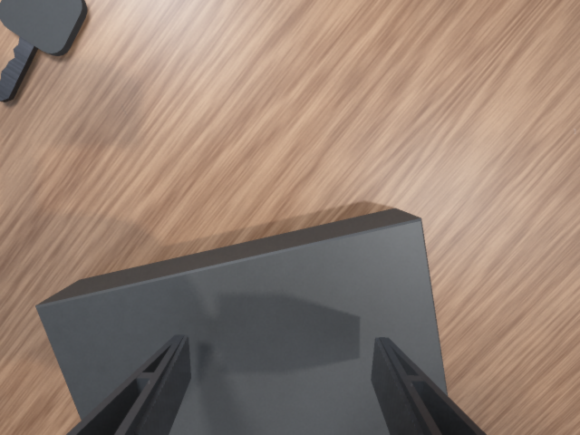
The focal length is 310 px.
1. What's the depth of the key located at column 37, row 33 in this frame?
About 0.120 meters.
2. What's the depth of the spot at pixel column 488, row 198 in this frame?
About 0.141 meters.
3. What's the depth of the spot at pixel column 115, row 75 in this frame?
About 0.126 meters.
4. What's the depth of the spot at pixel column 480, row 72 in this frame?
About 0.132 meters.
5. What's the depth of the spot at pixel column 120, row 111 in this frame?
About 0.129 meters.
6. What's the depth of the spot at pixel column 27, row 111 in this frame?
About 0.128 meters.
